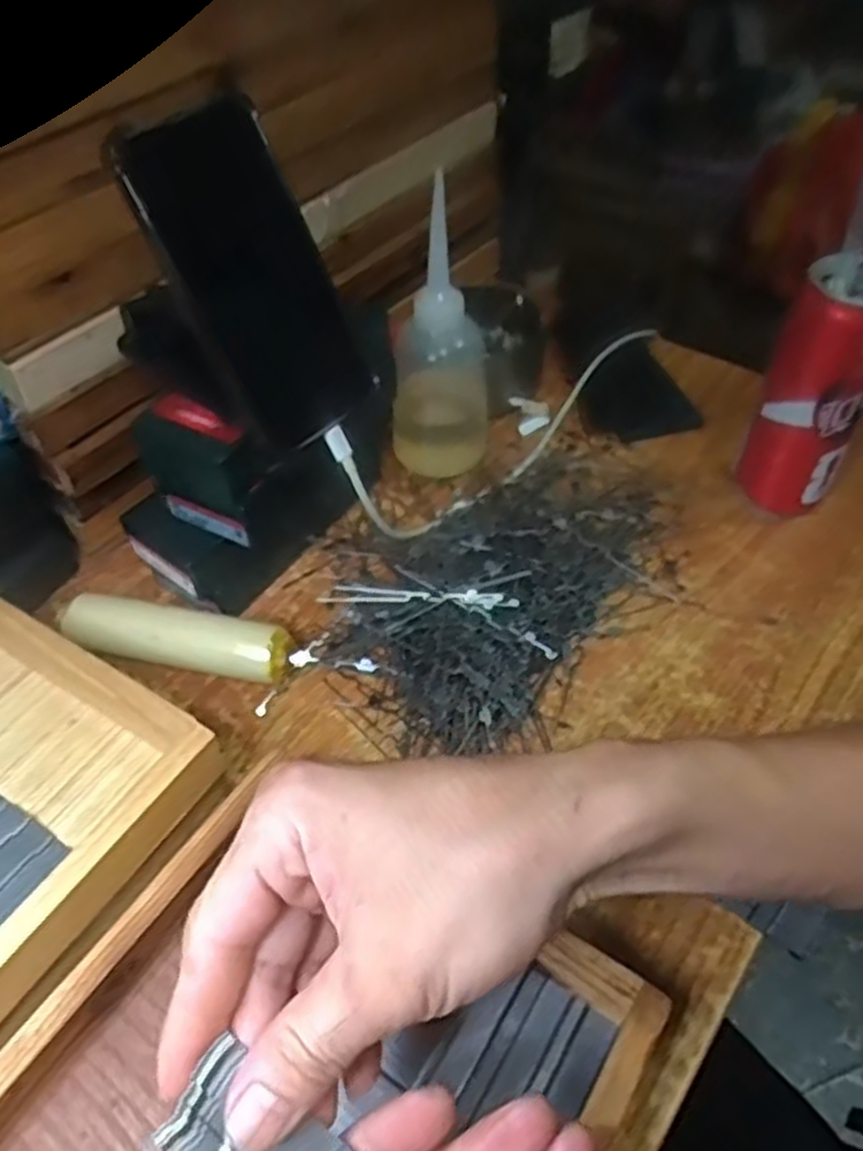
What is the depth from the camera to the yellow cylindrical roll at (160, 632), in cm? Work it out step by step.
Edges: (57, 615), (287, 659)
Actual size across the view ≈ 12.7 cm
Apparent size = √((287 − 57)² + (659 − 615)²) = 234 px
Focal length ≈ 830 px
Depth = focal length × actual size ÷ apparent size = 830 × 12.7 ÷ 234 = 45.0 cm
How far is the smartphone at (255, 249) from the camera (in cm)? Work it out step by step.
Edges: (174, 116), (321, 435)
Actual size across the view ≈ 16.0 cm
Apparent size = √((321 − 174)² + (435 − 116)²) = 351 px
Depth = focal length × actual size ÷ apparent size = 830 × 16.0 ÷ 351 = 37.8 cm
